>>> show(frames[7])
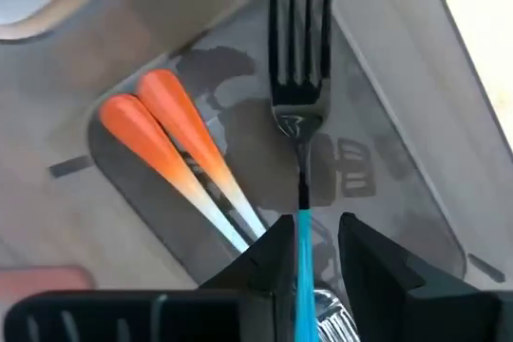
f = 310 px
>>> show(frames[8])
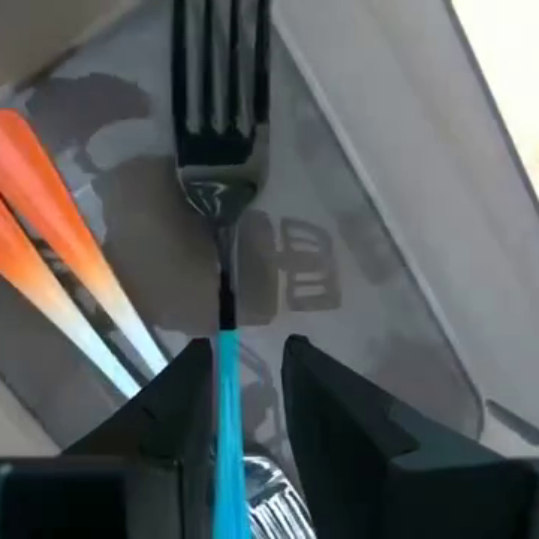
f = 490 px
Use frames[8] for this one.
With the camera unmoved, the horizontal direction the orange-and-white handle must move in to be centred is right.
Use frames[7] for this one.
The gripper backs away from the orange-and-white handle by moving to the right.
